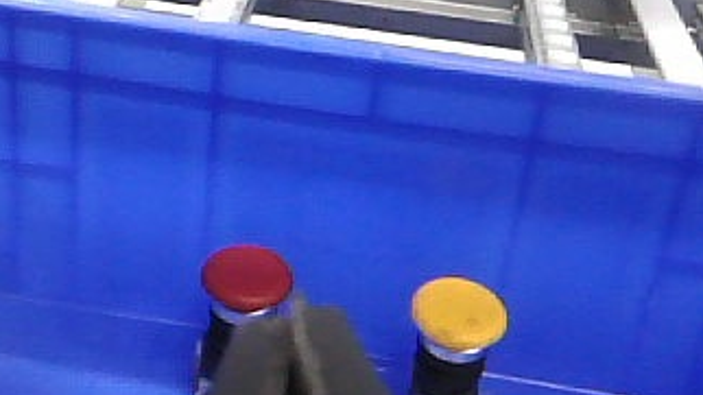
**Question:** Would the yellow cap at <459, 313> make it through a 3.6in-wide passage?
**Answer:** Yes.

